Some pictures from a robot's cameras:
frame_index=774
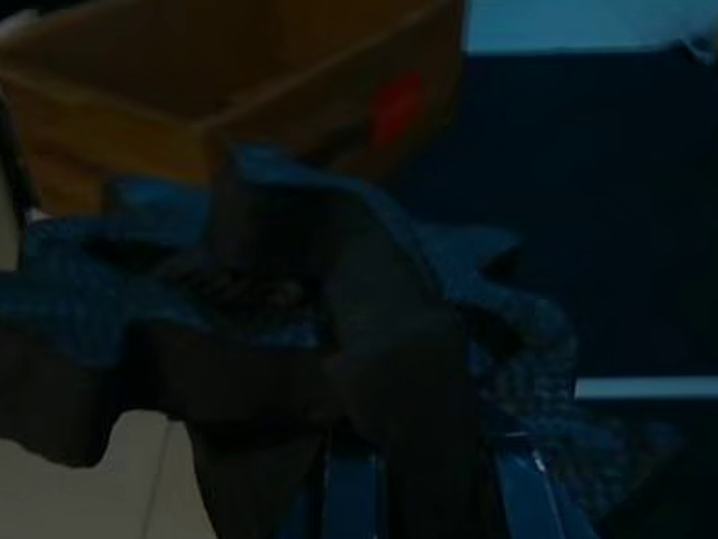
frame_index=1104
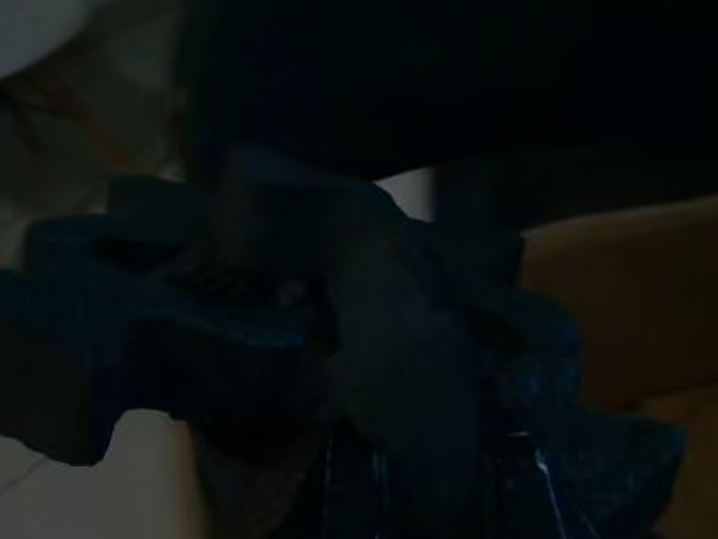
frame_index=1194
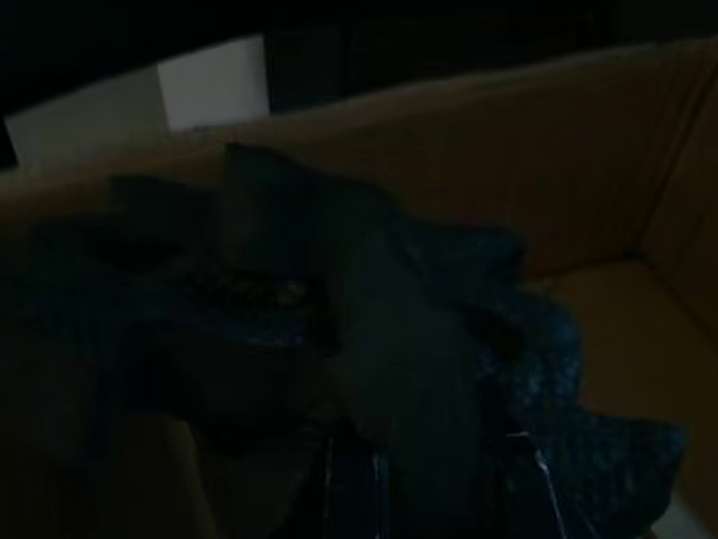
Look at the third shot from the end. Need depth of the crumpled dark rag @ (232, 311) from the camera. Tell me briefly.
Looks like 0.112 m.

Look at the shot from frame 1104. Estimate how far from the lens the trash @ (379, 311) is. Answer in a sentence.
It's 0.098 m away.

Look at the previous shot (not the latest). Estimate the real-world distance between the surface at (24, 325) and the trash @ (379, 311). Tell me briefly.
About 0.046 m apart.

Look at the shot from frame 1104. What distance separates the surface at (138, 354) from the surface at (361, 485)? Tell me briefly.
0.043 m or so.

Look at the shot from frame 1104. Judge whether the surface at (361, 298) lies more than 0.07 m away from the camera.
Yes.

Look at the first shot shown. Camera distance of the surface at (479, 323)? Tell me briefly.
0.113 m.

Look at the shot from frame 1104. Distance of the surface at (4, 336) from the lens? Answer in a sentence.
I'd say 0.096 m.

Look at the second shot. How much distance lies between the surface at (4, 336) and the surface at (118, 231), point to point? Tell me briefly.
Best guess: 0.034 m.

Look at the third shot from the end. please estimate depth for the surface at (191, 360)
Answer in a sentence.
That's 0.108 m.

